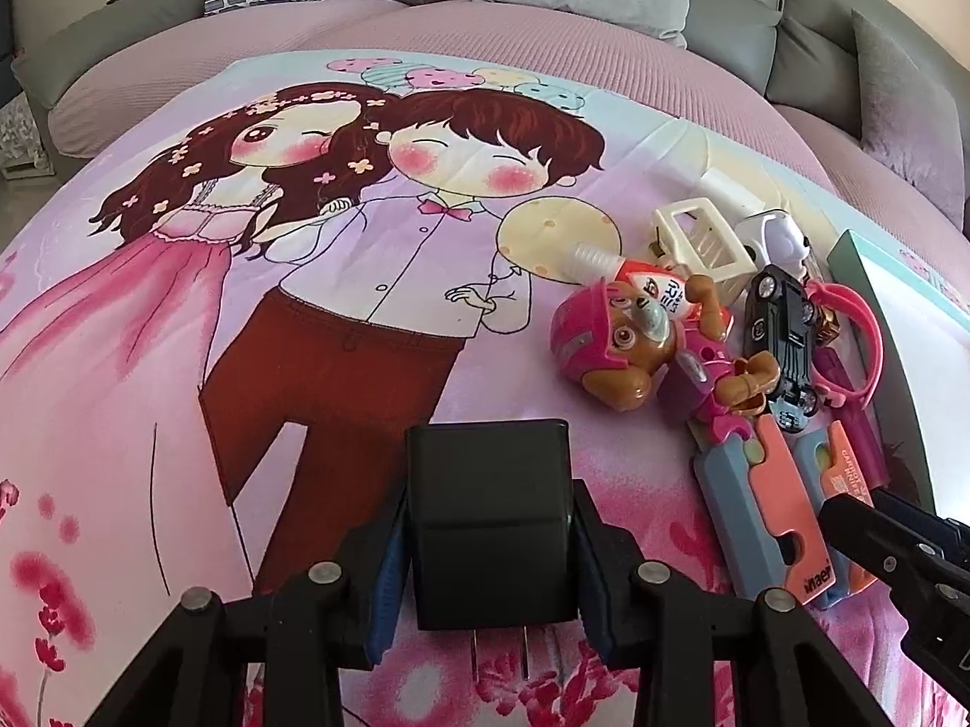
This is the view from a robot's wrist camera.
**Suppose we store range-from-camera for the black toy car and the black block-shaped plug-in charger. Which gets the maximum of the two ranges, the black toy car or the black block-shaped plug-in charger?**
the black toy car

**Turned upside down by a half turn, would the image show the black toy car in its right half?**
no

**Suppose I rotate this shot 90° clockwise to make it portrait. Will the black block-shaped plug-in charger sit higher or lower in the frame than the black toy car?**
higher

**Starting a slow downward pan at the top of the picture, which would a viewer see before the other: the black block-shaped plug-in charger or the black toy car?**
the black toy car

